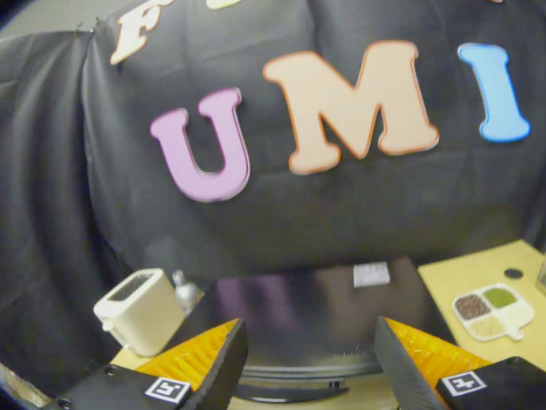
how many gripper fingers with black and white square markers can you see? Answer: two of them
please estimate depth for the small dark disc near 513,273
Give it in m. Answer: 0.415 meters
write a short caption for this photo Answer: a robot gripper faces a toy-like kitchen counter with colorful letters on a black curtain behind it.
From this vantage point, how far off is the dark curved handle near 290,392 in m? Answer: 0.291 meters
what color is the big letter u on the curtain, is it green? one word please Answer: purple
